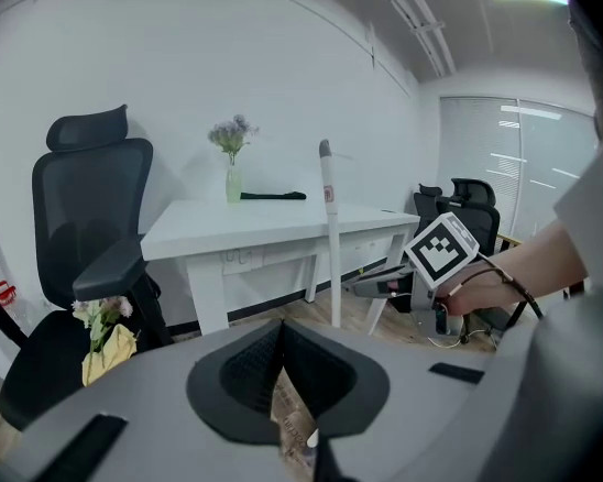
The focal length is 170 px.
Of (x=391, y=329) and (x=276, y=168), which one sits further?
(x=391, y=329)

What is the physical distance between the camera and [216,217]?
0.942ft

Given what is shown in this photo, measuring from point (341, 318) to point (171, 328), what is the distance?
3.434 feet

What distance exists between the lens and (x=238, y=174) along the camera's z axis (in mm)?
514

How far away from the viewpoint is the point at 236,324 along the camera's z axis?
0.898 metres

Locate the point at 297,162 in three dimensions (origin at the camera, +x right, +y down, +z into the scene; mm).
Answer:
(-16, -445, 886)

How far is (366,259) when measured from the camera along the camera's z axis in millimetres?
1732

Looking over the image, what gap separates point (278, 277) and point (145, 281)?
2.734 feet

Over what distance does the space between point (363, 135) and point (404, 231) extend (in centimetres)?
93.6

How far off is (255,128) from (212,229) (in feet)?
1.724

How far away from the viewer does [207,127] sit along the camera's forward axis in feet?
1.843

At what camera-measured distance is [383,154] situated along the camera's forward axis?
1369mm

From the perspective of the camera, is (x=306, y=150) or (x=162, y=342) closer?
(x=162, y=342)

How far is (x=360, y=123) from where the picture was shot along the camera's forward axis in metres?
1.090

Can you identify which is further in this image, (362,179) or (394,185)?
(394,185)

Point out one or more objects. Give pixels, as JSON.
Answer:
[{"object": "broom", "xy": [331, 243]}]

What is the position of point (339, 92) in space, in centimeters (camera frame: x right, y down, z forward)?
(28.0, -99.3, 89.6)

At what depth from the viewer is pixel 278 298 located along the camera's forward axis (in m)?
1.097
